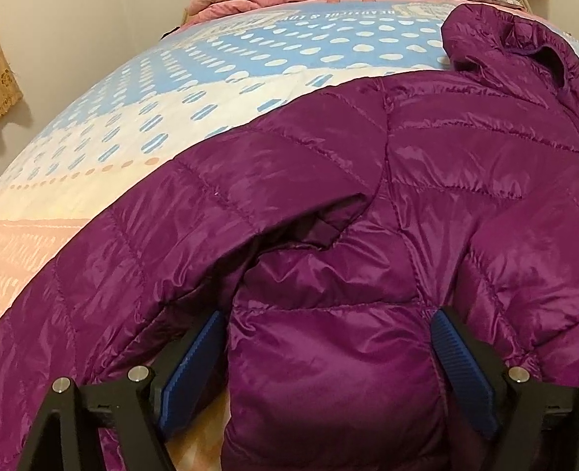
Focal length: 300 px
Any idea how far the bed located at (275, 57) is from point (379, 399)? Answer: Approximately 16.7 in.
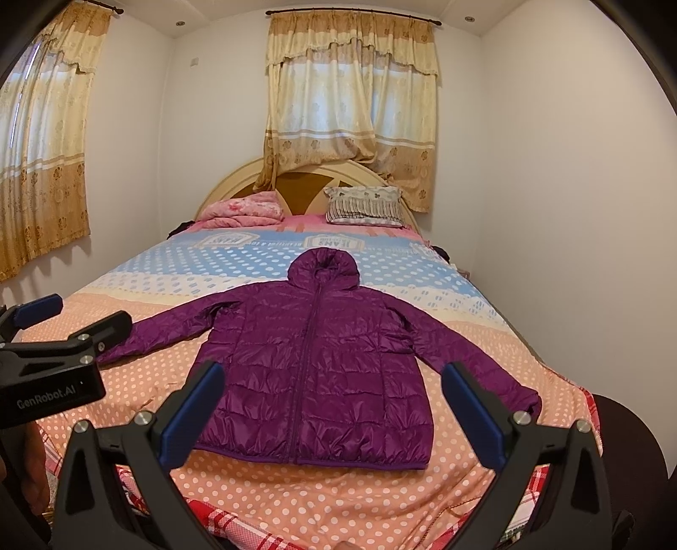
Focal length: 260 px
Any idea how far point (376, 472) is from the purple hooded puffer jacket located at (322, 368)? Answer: Approximately 8.2 in.
